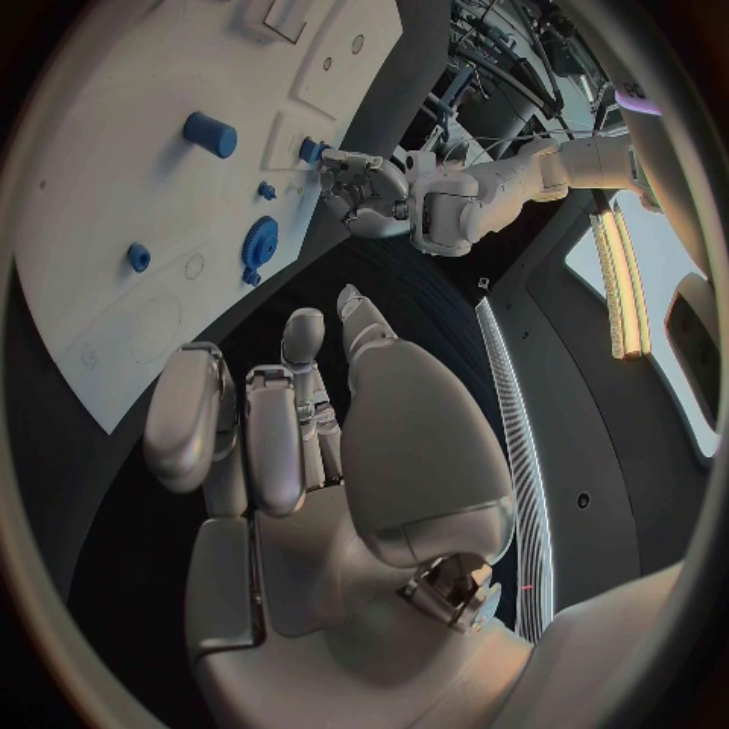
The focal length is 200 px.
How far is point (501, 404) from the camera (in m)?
1.570
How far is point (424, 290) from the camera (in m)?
1.809
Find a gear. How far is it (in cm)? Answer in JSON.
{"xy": [258, 245], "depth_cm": 22.2}
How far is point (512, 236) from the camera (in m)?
2.039
